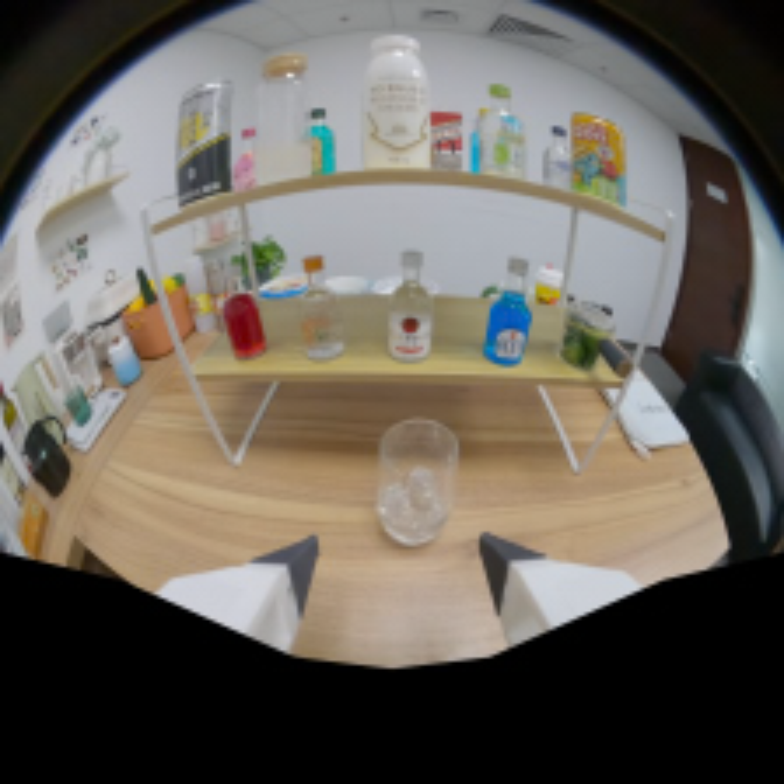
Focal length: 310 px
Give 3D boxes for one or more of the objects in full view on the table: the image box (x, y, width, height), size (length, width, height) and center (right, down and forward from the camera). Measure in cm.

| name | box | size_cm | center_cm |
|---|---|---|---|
| clear glass cup | [378, 420, 80, 126] | [6.9, 6.2, 13.5] | [2.2, 9.8, 27.0] |

